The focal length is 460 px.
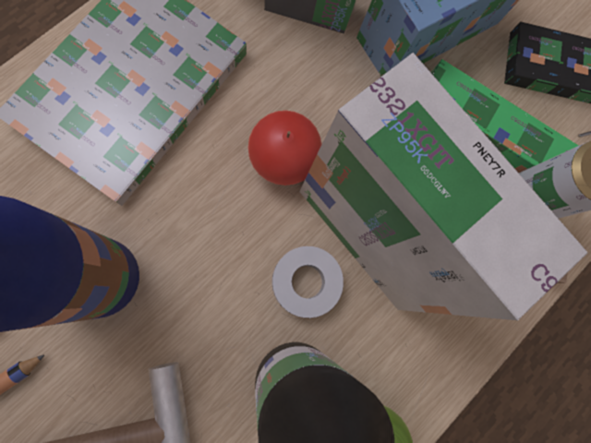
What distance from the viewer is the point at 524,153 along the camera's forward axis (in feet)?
1.488

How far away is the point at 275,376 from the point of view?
309mm

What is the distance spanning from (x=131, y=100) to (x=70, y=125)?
0.200ft

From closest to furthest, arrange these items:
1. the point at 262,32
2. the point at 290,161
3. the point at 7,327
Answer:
the point at 7,327 → the point at 290,161 → the point at 262,32

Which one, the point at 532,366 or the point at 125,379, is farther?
the point at 532,366

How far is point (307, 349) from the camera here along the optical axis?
38.0cm

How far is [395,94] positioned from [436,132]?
0.032 meters

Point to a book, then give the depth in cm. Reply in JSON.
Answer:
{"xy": [124, 89], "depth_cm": 44.2}

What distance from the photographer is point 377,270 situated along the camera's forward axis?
420mm

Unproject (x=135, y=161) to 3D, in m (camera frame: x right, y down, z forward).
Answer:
(-0.152, -0.057, 0.432)

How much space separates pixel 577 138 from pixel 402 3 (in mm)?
264

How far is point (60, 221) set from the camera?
284mm

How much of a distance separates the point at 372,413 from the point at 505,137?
0.331 m

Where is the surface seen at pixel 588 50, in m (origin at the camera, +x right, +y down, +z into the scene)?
(0.321, -0.188, 0.500)

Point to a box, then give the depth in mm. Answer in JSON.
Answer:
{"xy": [435, 204], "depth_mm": 256}

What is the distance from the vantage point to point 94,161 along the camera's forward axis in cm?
42.8

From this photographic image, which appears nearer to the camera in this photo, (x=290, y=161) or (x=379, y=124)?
(x=379, y=124)

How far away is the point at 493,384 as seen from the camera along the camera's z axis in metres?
1.230

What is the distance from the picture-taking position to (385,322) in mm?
452
